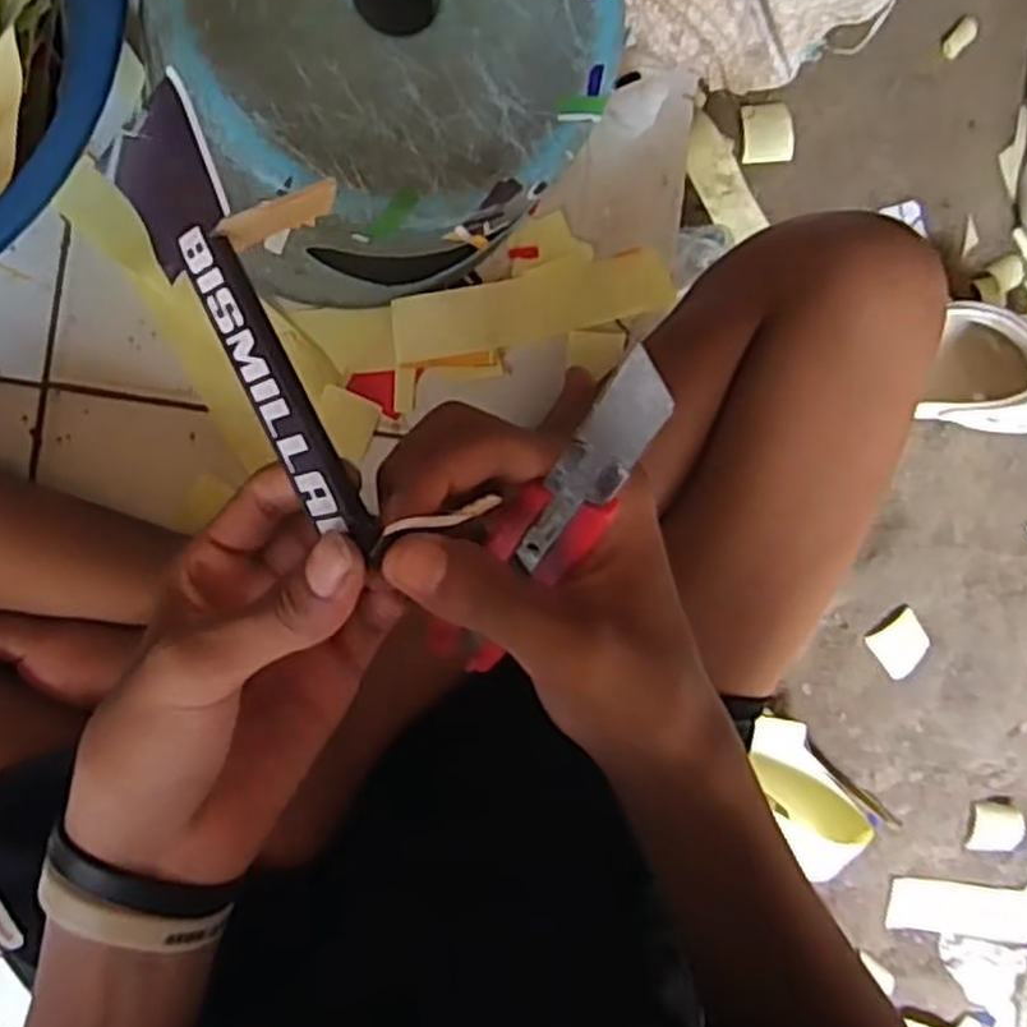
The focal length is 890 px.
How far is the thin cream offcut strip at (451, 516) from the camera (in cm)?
25.5
